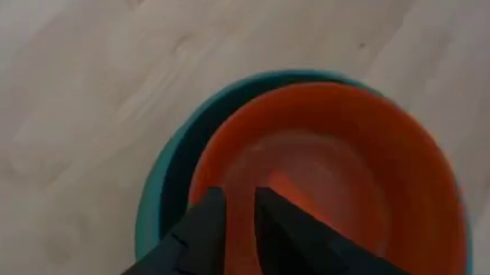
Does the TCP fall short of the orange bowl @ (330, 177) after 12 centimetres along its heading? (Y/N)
N
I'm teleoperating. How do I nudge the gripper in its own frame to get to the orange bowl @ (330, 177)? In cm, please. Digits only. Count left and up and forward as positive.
(-5.2, -2.7, 7.2)
